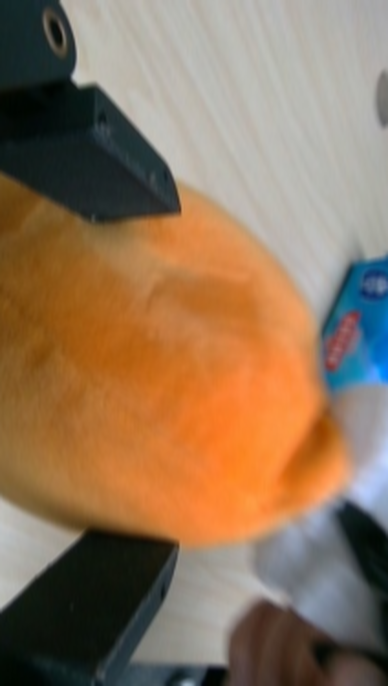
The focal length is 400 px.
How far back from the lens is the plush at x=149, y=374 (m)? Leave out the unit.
0.100
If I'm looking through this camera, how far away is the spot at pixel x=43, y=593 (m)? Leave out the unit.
0.077
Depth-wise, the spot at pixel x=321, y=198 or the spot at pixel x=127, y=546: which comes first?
spot at pixel x=127, y=546
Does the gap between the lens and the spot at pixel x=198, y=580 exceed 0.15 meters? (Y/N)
Y
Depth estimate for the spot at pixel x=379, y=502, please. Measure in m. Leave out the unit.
0.101
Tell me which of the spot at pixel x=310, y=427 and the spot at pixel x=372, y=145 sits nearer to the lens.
spot at pixel x=310, y=427
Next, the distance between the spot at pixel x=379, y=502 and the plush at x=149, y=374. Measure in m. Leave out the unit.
0.066
